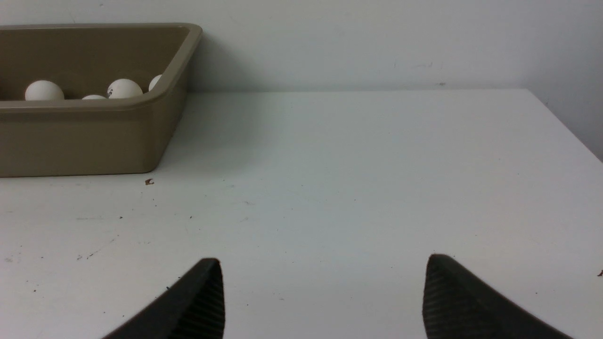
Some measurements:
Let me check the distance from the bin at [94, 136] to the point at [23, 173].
approx. 9.8 cm
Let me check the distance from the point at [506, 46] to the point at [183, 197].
approx. 45.3 cm
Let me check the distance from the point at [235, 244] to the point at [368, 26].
approx. 34.3 cm
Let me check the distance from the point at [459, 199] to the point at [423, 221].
approx. 5.0 cm
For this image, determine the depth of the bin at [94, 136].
approx. 37.9 cm
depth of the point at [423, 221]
approx. 37.0 cm
